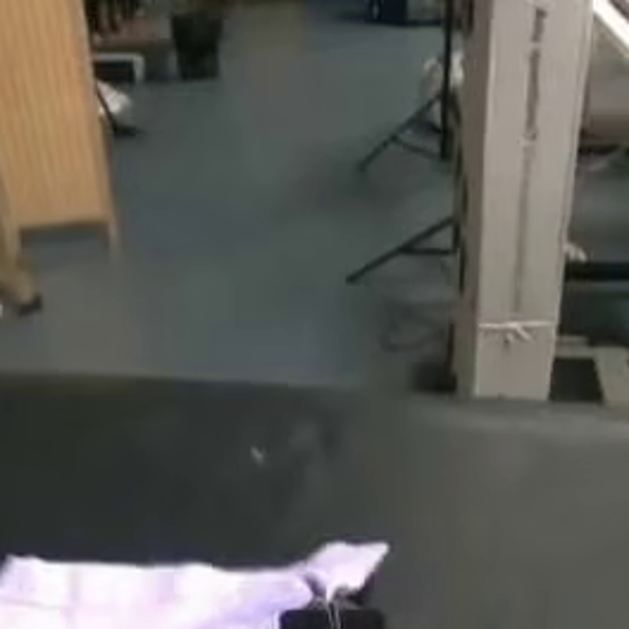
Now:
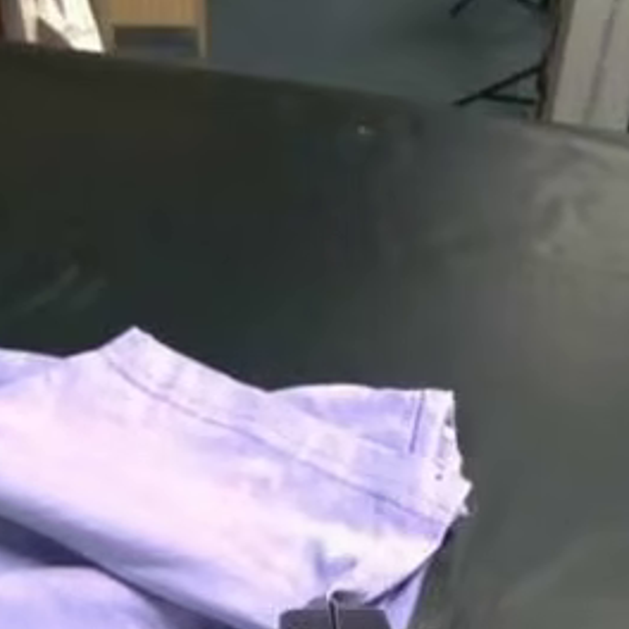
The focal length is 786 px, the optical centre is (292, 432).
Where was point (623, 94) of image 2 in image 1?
[551, 260]
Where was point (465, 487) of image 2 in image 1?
out of view
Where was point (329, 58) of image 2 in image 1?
[244, 231]
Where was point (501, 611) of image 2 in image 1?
out of view
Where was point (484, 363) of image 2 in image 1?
out of view
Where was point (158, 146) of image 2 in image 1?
out of view
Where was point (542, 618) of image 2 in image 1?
out of view
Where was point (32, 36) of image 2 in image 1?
out of view
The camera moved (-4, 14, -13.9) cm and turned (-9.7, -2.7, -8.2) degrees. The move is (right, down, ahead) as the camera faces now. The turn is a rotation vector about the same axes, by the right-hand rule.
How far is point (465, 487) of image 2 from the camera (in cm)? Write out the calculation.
In image 1: out of view, so can't triangulate
Depth: about 28.2 cm
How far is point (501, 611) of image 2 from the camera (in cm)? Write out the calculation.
In image 1: out of view, so can't triangulate
Depth: about 25.8 cm
